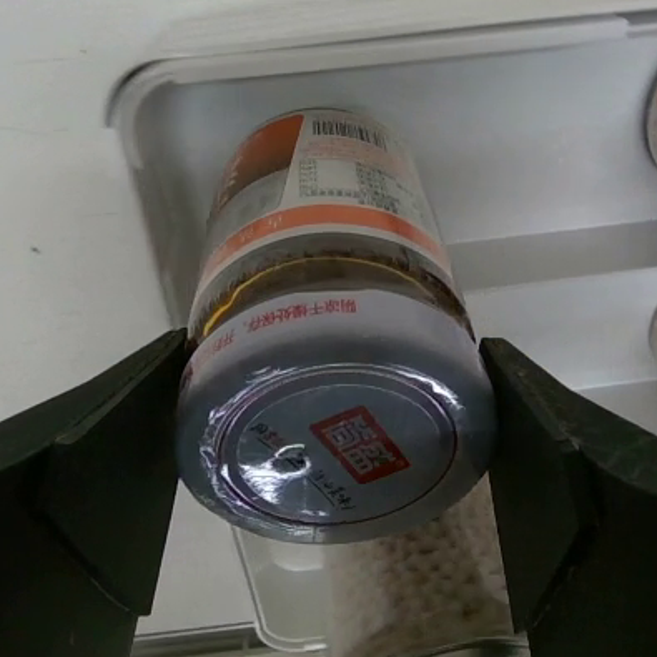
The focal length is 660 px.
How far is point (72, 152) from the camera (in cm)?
21.6
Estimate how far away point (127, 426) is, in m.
0.105
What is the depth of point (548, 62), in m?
0.207
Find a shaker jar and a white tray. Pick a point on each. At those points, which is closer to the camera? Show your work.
Shaker jar: at (336, 419), depth: about 11.3 cm
White tray: at (566, 230), depth: about 24.0 cm
Comparison: 11.3 < 24.0
Closer to the camera: shaker jar
